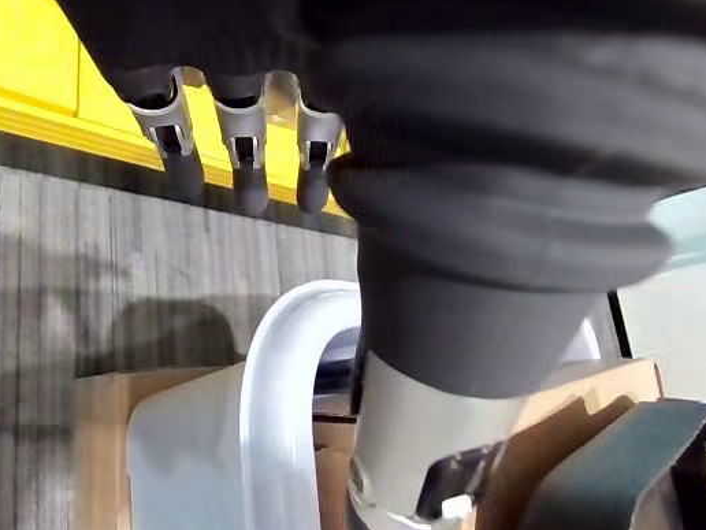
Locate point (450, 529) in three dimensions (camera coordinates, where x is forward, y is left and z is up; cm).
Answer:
(9.1, -2.1, -5.7)

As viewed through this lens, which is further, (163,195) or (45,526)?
(163,195)

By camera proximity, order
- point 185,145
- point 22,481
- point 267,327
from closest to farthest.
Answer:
1. point 185,145
2. point 267,327
3. point 22,481

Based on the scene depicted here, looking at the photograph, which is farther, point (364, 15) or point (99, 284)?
point (99, 284)

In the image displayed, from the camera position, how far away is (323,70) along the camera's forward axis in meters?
0.062

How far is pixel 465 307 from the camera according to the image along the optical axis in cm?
6.3

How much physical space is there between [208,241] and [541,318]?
26.43 inches

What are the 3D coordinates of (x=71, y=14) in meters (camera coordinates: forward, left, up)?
(0.070, 0.050, 0.044)

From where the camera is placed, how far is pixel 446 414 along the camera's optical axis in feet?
0.240

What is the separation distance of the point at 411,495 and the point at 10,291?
23.13 inches

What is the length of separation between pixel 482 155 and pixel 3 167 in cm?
65.6

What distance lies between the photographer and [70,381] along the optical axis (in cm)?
50.4

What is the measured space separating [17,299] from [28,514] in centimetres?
24.9

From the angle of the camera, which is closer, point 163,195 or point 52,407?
point 52,407

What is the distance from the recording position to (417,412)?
0.247 ft

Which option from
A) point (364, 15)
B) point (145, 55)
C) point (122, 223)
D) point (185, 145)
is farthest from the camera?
point (122, 223)

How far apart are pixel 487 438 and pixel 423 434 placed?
0.037ft

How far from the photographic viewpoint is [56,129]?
0.399 m

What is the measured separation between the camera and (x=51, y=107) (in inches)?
14.90

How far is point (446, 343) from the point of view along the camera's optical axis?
0.218 feet

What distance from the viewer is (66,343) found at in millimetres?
511

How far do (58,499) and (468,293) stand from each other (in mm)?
616

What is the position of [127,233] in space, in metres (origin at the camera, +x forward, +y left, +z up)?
(0.590, 0.333, 0.046)
